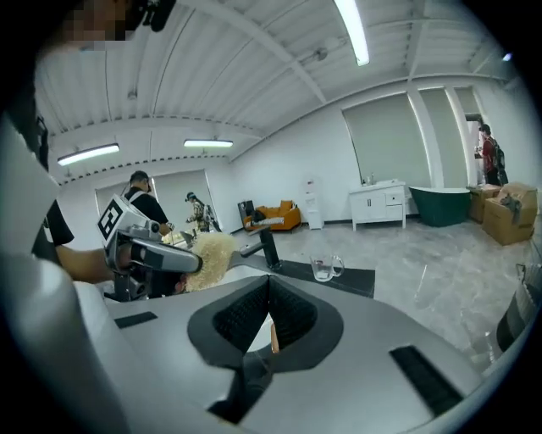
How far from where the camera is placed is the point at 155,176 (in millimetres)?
3126

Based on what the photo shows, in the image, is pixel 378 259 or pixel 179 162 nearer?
pixel 378 259

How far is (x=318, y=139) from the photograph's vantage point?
2.69m

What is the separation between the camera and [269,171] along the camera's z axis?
12.583 ft

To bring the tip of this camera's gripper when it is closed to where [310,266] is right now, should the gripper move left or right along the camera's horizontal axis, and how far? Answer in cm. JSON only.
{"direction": "right", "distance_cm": 16.9}

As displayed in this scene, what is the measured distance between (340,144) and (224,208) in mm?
4166

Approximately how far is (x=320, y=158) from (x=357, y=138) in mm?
956

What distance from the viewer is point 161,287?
0.496 feet

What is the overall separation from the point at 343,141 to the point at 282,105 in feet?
5.17

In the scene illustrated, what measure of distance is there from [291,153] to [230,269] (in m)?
3.34

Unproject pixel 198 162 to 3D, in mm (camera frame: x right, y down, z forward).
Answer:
(-2535, -1861, 4031)

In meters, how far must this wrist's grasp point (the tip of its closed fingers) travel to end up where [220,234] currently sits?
0.11

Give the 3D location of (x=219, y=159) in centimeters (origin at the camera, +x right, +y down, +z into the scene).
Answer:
(-194.8, -213.4, 457.5)

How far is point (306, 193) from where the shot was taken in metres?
3.00

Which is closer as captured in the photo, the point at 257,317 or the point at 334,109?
the point at 257,317

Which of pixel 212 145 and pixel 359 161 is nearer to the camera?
pixel 359 161

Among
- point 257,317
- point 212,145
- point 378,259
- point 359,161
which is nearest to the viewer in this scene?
point 257,317

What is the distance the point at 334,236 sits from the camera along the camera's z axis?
233.4cm

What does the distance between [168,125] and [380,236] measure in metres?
4.16

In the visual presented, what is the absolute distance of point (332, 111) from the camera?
2268mm

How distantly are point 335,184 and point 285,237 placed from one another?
5.726 ft

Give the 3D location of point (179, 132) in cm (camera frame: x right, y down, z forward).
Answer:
(-202.7, -185.0, 224.1)

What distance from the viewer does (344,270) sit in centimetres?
38.8

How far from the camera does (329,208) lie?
300.7 cm

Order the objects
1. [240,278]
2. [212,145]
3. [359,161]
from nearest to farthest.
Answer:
[240,278] → [359,161] → [212,145]

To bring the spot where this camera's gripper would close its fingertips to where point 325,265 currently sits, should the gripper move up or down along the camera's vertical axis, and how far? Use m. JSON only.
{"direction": "down", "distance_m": 0.103}

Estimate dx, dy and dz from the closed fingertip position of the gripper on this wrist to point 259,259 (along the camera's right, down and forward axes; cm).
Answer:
(-4.7, 18.7, 54.8)
